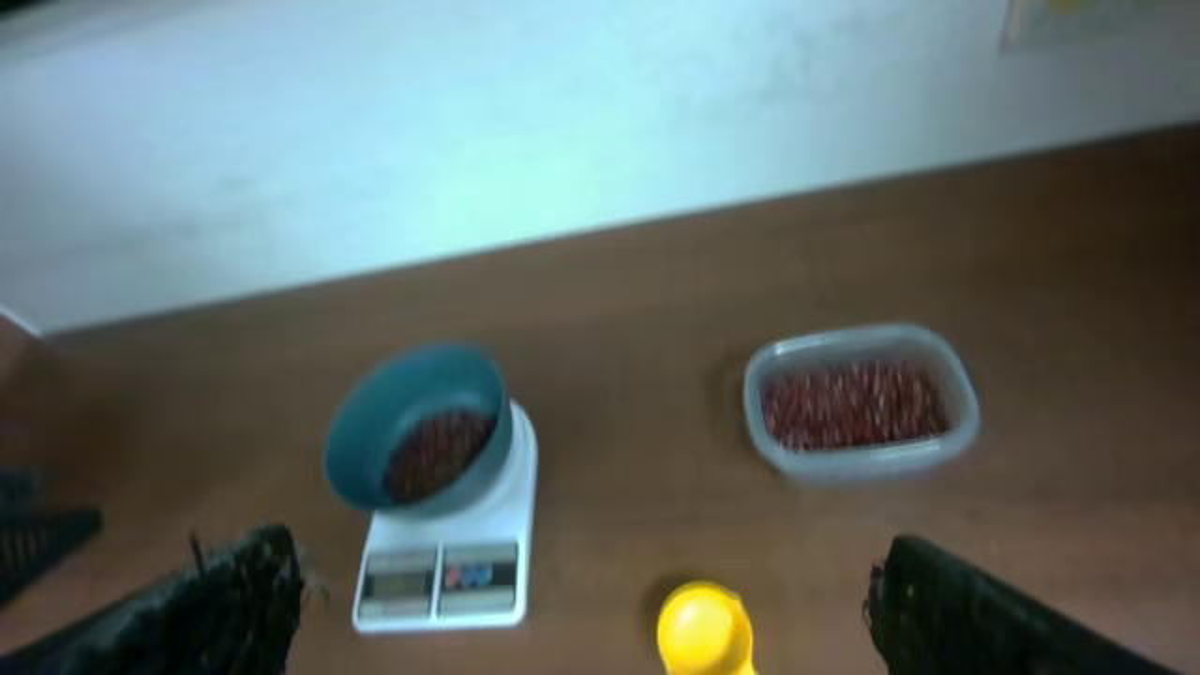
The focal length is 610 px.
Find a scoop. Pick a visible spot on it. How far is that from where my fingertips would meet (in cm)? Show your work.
Where the fingertips would meet: pixel (593, 559), depth ~ 9.5 cm
Scoop: pixel (705, 636), depth ~ 42.3 cm
Ahead = object depth - fingertip depth = 42.3 - 9.5 = 32.8 cm
Right of the fingertips ~ 7.8 cm
Down from the fingertips ~ 17.5 cm
Total distance = sqrt(ahead**2 + right**2 + down**2) = sqrt(32.8**2 + 7.8**2 + 17.5**2) = 38.0 cm
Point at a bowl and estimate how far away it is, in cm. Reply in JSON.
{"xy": [443, 377], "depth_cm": 58.9}
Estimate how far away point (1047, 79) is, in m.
0.623
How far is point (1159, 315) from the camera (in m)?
0.520
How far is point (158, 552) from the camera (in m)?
0.629
